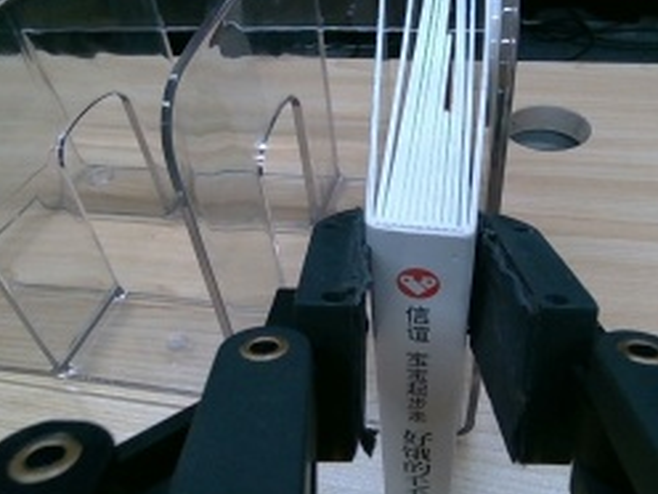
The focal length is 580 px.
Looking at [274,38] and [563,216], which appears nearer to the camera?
[274,38]

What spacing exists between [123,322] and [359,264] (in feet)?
0.648

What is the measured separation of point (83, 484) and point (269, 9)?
177 millimetres

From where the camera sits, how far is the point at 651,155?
0.975 feet

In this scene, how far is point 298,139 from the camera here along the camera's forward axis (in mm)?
249

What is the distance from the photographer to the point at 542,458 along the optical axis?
79 millimetres

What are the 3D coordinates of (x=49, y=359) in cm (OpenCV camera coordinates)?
(-10.6, 4.3, 22.7)

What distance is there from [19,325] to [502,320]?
0.805 ft

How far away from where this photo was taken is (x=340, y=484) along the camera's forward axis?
0.192 m

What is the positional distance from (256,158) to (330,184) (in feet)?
0.330

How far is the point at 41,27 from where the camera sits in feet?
0.685

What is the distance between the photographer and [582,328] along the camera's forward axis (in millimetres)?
72

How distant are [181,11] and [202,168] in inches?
5.70

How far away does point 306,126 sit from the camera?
0.253 m

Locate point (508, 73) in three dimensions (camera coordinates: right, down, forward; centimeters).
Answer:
(3.0, -2.9, 9.5)

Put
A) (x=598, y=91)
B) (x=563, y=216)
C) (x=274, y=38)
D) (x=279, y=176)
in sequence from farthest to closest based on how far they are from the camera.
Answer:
1. (x=598, y=91)
2. (x=279, y=176)
3. (x=563, y=216)
4. (x=274, y=38)

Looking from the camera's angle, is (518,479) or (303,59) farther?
(303,59)

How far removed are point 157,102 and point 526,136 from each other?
0.662 feet

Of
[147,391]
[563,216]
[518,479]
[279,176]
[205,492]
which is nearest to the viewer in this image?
[205,492]

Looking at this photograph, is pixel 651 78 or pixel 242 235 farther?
pixel 651 78

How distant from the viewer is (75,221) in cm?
23.4

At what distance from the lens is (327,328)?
0.076 m

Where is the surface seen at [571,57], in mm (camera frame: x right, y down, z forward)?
(741, -579, 1695)
